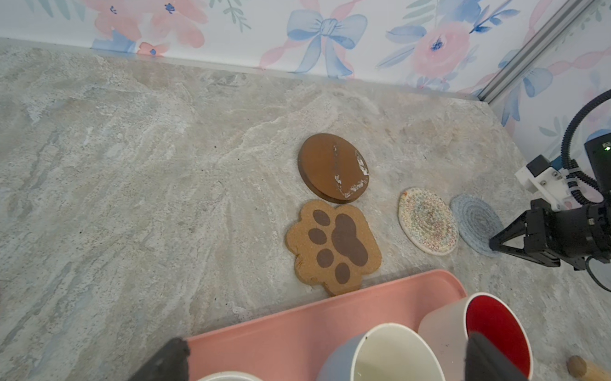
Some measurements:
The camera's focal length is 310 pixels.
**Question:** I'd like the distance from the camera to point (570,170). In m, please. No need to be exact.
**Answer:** 0.40

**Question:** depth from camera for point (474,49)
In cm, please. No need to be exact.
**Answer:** 63

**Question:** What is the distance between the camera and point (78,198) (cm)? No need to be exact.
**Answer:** 31

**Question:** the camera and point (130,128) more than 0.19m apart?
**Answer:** Yes

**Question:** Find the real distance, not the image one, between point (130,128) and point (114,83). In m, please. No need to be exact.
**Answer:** 0.07

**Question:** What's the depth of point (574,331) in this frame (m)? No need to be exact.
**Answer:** 0.46

